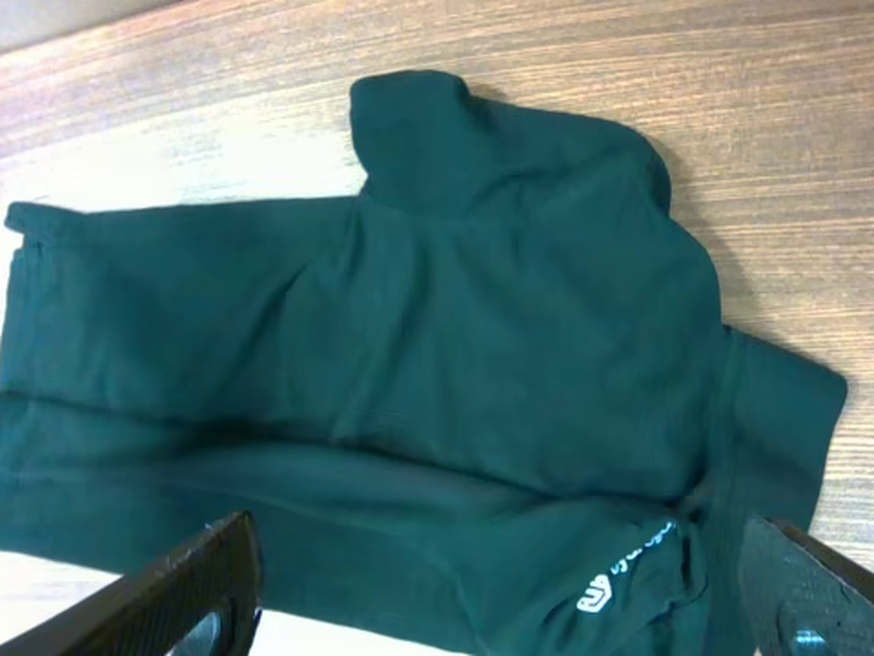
the T-shirt @ (423, 365) sideways correction:
left: 6 cm
the T-shirt @ (423, 365) ahead of fingertips along the tool axis:
26 cm
